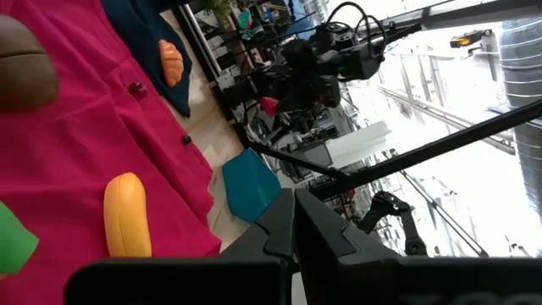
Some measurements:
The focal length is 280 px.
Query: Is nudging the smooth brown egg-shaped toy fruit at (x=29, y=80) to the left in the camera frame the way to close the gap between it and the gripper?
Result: no
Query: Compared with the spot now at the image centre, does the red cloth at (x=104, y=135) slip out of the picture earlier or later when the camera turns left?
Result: later
